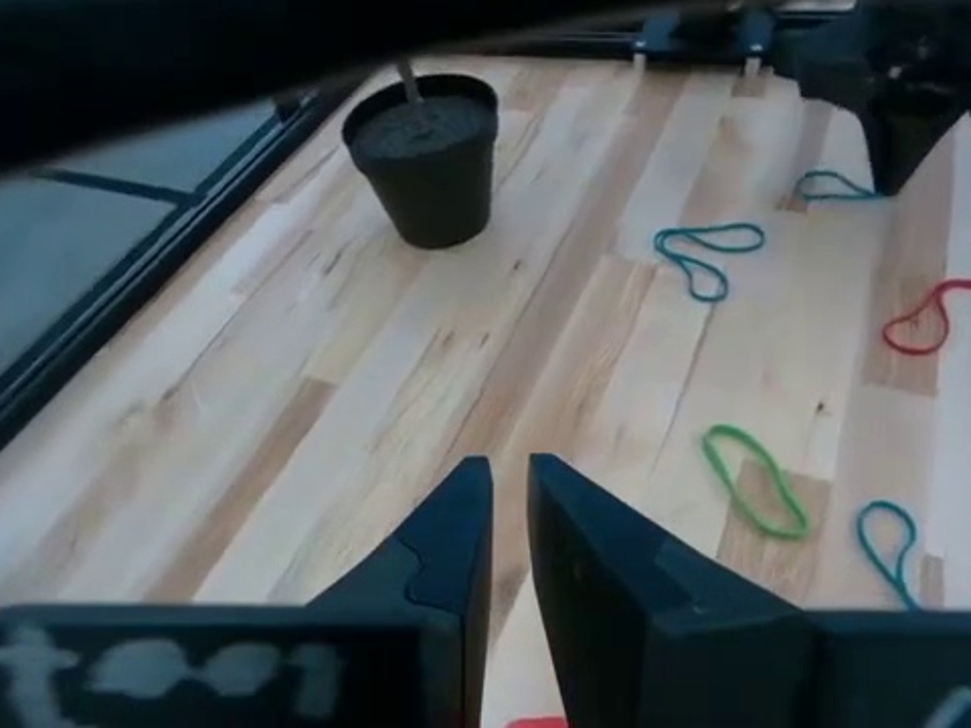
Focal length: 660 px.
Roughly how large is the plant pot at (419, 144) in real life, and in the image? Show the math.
Real span ≈ 13.9 cm
Edges: (419, 77), (419, 245)
Apparent span = 245 − 77 = 168 px
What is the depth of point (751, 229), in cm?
49.1
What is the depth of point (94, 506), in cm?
44.0
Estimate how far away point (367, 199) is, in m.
0.610
